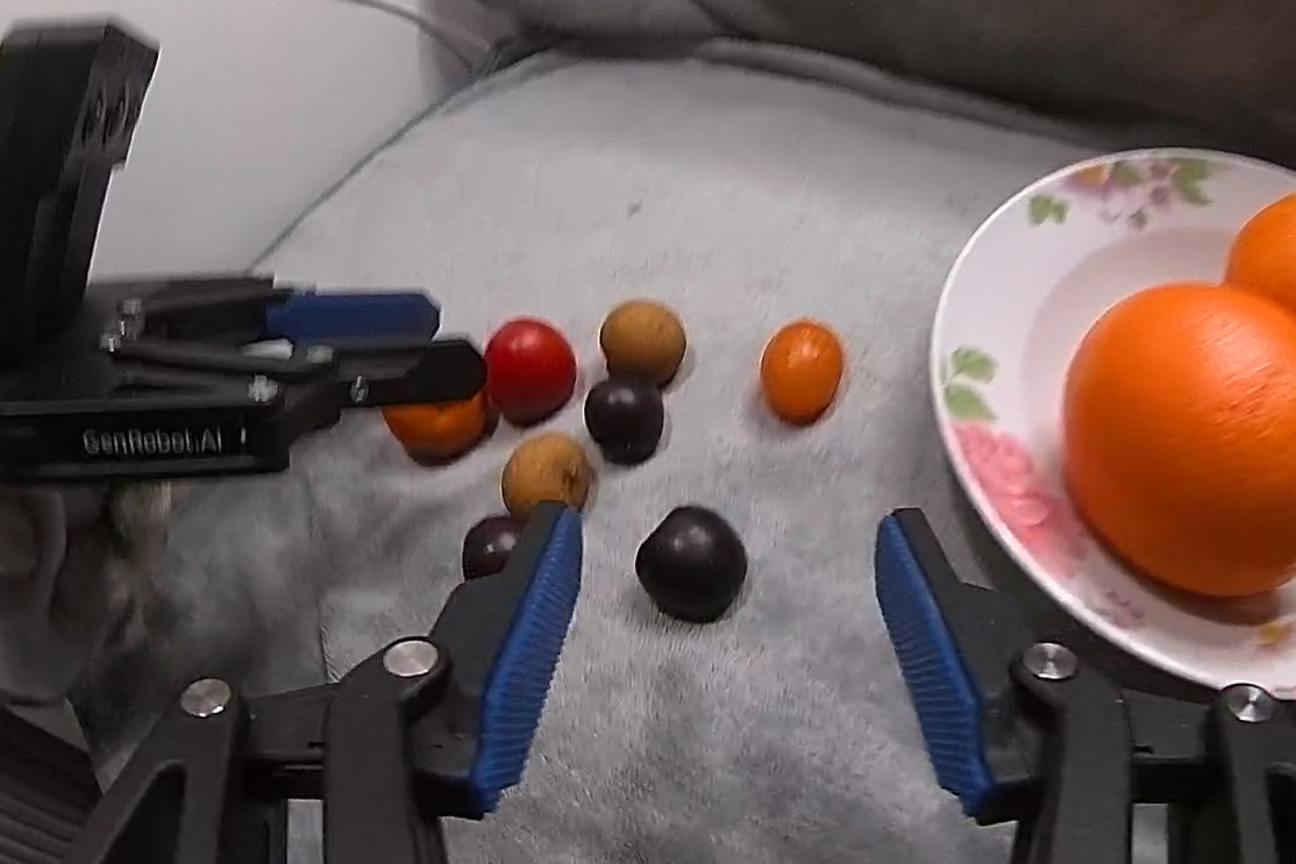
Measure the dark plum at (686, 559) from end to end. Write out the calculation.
True size: about 2.6 cm
Opposite edges: (656, 528), (731, 604)
Apparent size = sqrt((731 - 656)^2 + (604 - 528)^2) = 107 px
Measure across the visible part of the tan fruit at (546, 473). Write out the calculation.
True size: about 2.6 cm
Opposite edges: (501, 482), (591, 465)
Apparent size = sqrt((591 - 501)^2 + (482 - 465)^2) = 92 px
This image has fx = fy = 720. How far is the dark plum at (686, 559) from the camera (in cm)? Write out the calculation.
Depth = focal length * true size / apparent size = 720 * 2.6 / 107 = 17.5 cm
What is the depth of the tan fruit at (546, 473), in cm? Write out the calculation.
Depth = focal length * true size / apparent size = 720 * 2.6 / 92 = 20.3 cm
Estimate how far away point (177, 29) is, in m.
0.287
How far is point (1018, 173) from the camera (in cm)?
25.8
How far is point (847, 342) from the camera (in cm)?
22.2
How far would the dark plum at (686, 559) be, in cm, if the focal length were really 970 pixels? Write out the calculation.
Depth = focal length * true size / apparent size = 970 * 2.6 / 107 = 23.6 cm
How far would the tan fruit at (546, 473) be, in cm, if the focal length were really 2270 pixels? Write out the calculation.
Depth = focal length * true size / apparent size = 2270 * 2.6 / 92 = 64.2 cm
